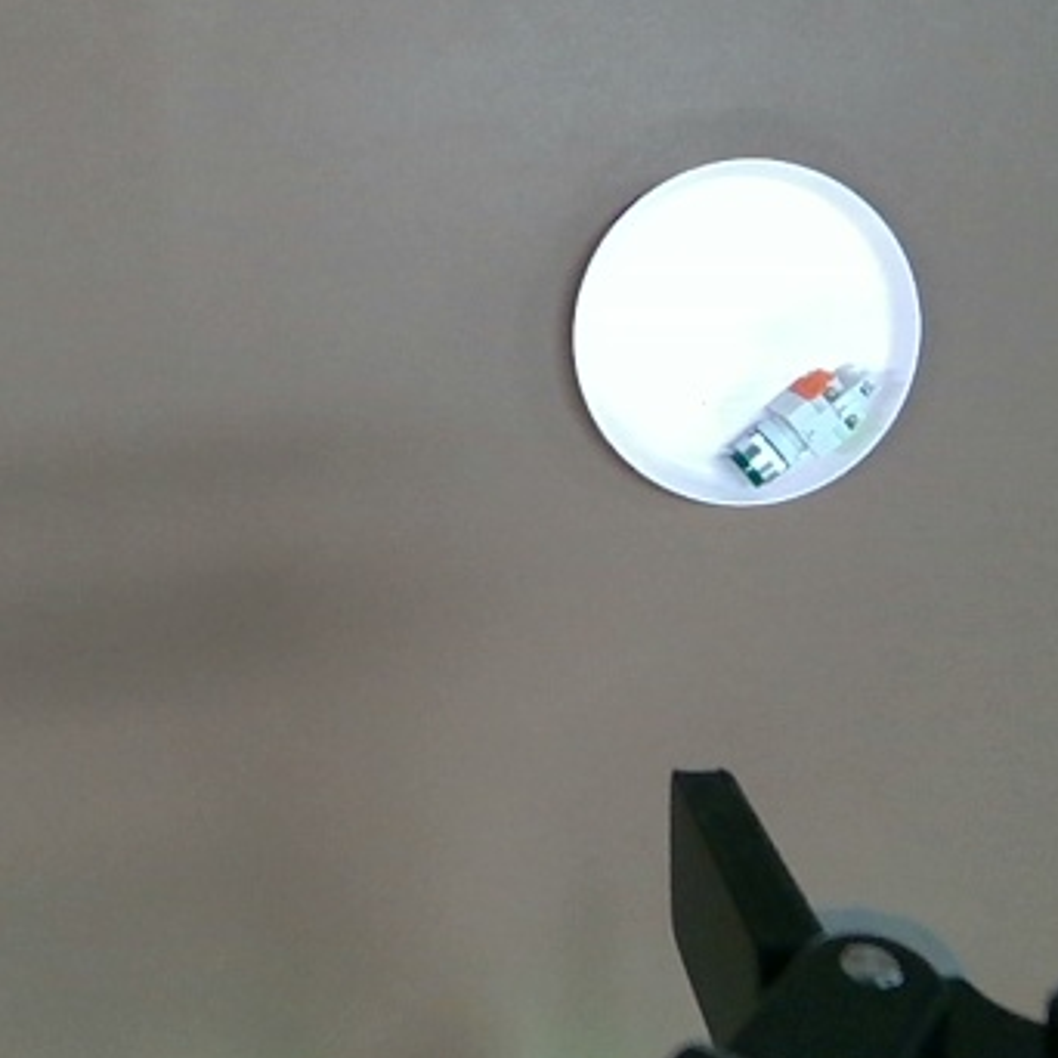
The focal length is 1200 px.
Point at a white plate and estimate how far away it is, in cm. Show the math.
Location: (750, 276)
Edges: (573, 332), (920, 332)
Size in the image = 920 - 573 = 347 px
Real size ≈ 18.5 cm
Depth = focal length * real size / size in the image = 1200 * 18.5 / 347 = 64.0 cm
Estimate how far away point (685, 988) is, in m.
0.695
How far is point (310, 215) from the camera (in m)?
0.645
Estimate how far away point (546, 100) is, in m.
0.638
